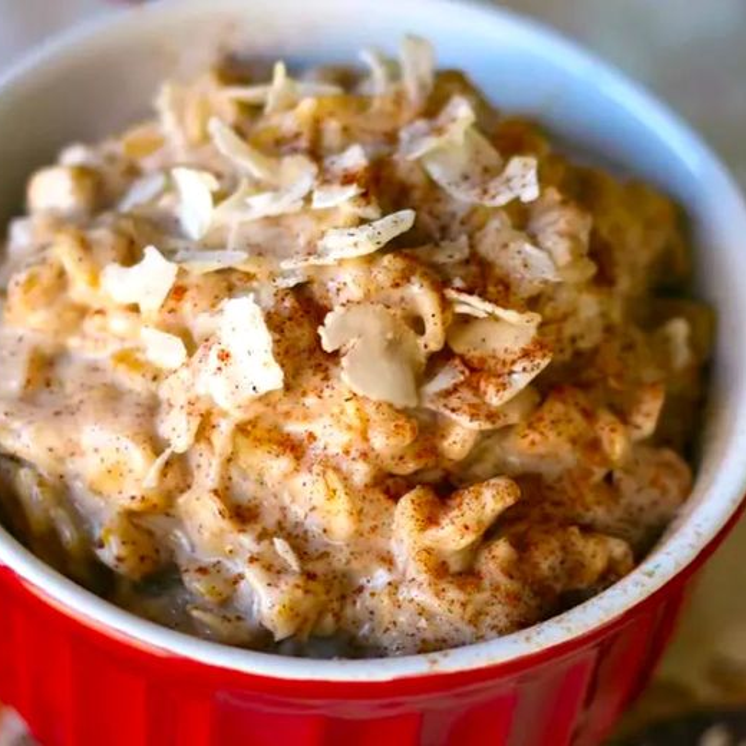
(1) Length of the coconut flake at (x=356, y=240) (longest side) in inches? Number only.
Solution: 0.6
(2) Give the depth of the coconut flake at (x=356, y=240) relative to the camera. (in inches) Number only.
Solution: 8.8
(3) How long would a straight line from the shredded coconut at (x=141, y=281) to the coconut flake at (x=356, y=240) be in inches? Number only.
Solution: 0.9
